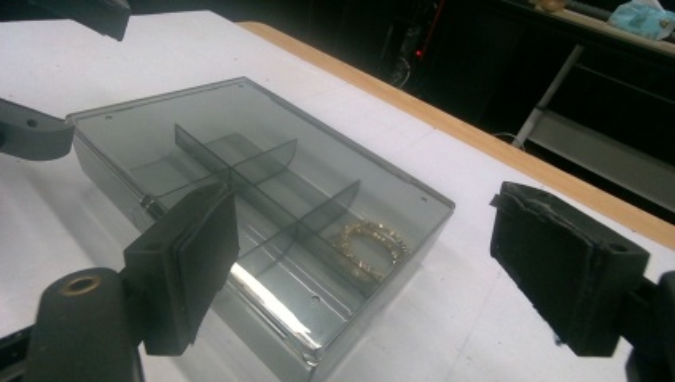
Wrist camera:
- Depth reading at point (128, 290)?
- The depth is 61 mm.
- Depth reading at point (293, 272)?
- The depth is 193 mm.
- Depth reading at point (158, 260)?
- The depth is 61 mm.
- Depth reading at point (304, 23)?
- The depth is 1343 mm.
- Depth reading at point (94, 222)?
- The depth is 193 mm.
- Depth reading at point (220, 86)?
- The depth is 256 mm.
